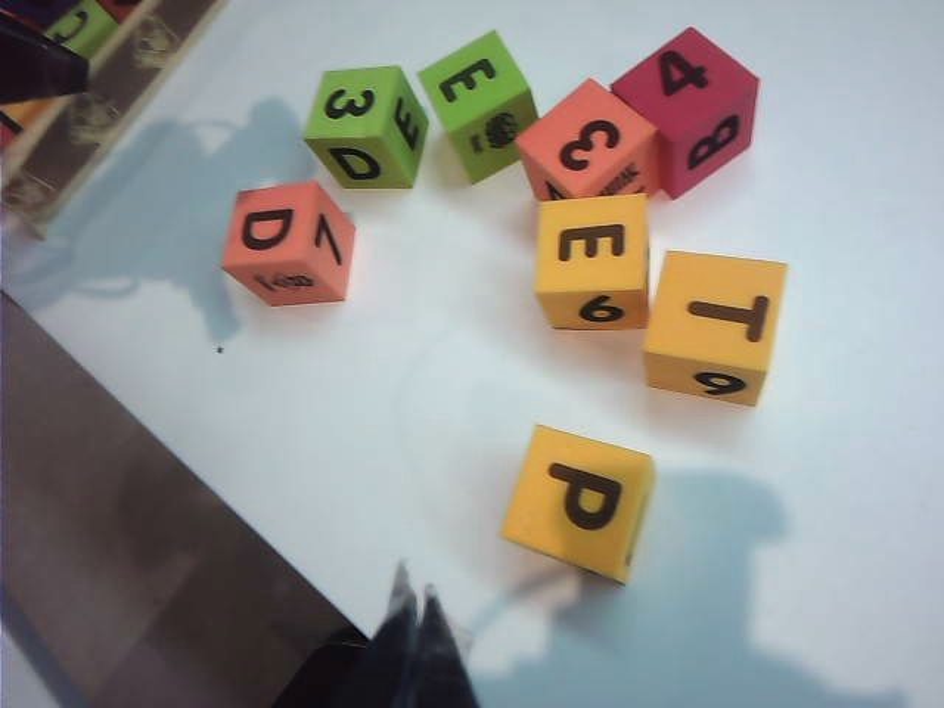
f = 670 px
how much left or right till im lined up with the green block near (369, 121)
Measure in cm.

6.1 cm to the left

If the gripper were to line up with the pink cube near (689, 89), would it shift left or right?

Right

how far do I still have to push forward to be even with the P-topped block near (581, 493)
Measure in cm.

14.2 cm

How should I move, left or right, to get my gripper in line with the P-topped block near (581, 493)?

Right

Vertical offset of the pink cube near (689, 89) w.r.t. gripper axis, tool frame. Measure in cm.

1.9 cm up

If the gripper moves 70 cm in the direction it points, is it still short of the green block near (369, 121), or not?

No

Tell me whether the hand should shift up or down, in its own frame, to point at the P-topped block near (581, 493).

Down

